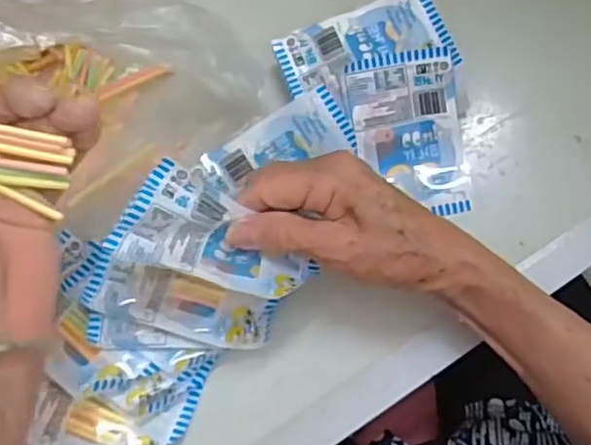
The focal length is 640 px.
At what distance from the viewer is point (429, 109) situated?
1.270 ft

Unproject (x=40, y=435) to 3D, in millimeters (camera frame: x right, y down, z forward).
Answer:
(-133, 111, 366)

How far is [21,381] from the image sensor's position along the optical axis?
0.921 ft

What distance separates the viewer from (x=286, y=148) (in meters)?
0.391

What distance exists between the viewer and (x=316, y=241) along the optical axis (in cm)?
31.5

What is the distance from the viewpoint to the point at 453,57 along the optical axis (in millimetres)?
374

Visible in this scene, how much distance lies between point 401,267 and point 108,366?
17.5 cm

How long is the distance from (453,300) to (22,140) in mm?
218

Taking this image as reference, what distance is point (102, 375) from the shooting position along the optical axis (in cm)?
37.2

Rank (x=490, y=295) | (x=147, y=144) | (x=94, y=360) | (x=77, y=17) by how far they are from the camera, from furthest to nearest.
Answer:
(x=147, y=144) → (x=94, y=360) → (x=490, y=295) → (x=77, y=17)

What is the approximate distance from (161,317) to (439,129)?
0.198 metres

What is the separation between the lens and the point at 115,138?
0.420 metres

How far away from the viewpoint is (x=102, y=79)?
42.8 centimetres

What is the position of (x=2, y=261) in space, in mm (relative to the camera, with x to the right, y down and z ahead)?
(-118, 15, 277)

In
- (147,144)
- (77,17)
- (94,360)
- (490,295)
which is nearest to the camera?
(77,17)

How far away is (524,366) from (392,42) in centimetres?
20.8

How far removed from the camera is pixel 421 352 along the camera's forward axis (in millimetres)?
382

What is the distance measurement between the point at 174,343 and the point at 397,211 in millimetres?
151

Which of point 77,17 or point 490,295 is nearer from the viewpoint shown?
point 77,17

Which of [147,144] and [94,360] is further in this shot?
[147,144]

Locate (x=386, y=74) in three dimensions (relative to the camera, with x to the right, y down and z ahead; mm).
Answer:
(55, -90, 378)

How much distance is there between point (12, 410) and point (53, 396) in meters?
0.098
